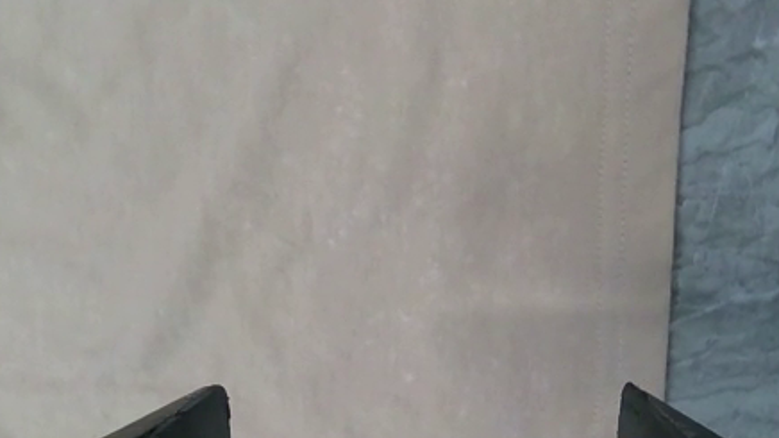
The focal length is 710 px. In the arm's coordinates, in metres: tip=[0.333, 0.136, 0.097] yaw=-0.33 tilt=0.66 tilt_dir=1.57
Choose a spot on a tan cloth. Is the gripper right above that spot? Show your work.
Tan cloth: pixel (329, 156)
Spot straight below the gripper: (495, 310)
Gap right in the image ≈ -0.055 m
Gap up in the image ≈ 0.049 m
Image right, in the arm's axes = (cos(yaw), sin(yaw)) = (cos(-0.33), sin(-0.33)) = (0.946, -0.324)
Image up, in the arm's axes = (-sin(yaw), cos(yaw)) = (0.324, 0.946)
Move = gap right · image right + gap up · image up = -0.055 · (0.946, -0.324) + 0.049 · (0.324, 0.946) = (-0.036, 0.064) m
Target = tip + move = (0.333, 0.136) + (-0.036, 0.064) = (0.297, 0.200) m
Distance to move = √((-0.036)² + 0.064²) = 0.073 m
Lined up (within 0.02 m)? 0.073 ≥ 0.02, so no
